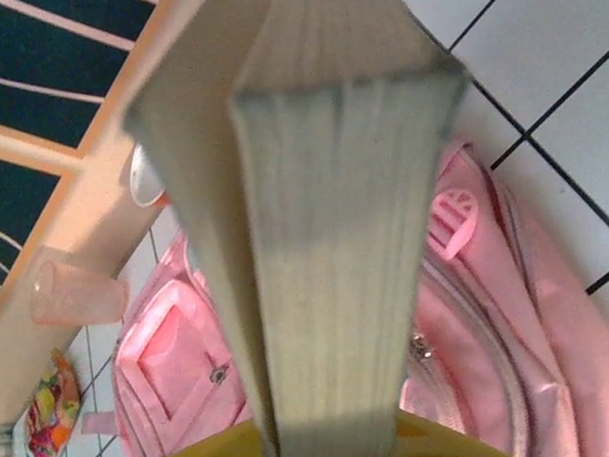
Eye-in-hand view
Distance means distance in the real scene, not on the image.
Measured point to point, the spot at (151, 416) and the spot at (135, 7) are 387 mm apart.
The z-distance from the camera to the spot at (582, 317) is 259 mm.
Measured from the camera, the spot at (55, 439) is 720 mm away.
